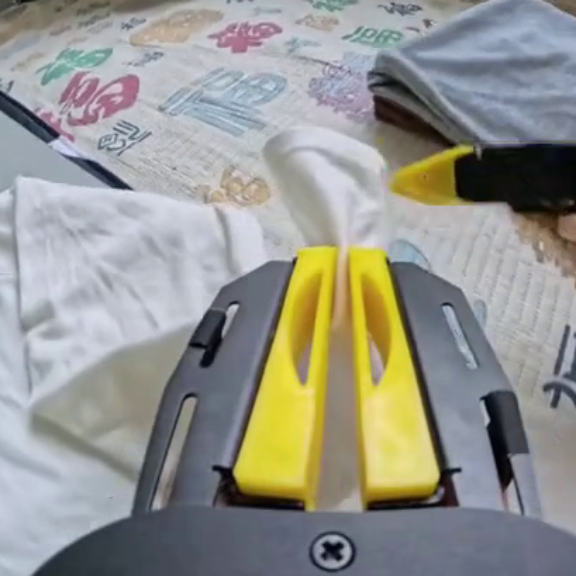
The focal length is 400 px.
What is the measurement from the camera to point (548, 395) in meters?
0.35

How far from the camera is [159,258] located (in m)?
0.46

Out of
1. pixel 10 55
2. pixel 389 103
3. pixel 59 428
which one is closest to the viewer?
pixel 59 428

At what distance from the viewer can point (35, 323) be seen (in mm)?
437

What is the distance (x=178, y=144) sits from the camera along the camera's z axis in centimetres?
63.7

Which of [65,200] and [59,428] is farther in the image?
[65,200]

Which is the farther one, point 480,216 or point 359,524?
point 480,216

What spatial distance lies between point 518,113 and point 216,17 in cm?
93.4

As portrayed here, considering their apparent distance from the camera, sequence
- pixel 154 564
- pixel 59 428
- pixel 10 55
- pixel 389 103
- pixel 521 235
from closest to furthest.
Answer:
pixel 154 564
pixel 59 428
pixel 521 235
pixel 389 103
pixel 10 55

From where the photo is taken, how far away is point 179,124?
67.4cm

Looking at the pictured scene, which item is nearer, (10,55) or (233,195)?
(233,195)

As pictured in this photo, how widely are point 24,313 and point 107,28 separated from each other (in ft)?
3.67

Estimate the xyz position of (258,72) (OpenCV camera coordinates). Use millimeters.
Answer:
(-73, -449, 757)

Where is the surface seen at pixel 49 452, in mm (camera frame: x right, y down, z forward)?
(-241, 167, 347)

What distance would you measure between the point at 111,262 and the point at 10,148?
487 millimetres

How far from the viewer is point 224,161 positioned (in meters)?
0.60

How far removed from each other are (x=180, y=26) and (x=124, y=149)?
61.7 cm

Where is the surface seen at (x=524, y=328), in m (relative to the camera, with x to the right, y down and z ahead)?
(0.263, 0.052, 0.394)

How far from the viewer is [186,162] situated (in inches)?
23.86

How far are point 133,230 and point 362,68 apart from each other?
0.57 metres

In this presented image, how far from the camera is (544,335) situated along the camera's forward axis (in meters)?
0.39

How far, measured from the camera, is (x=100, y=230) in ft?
1.64

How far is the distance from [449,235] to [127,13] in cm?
138.0
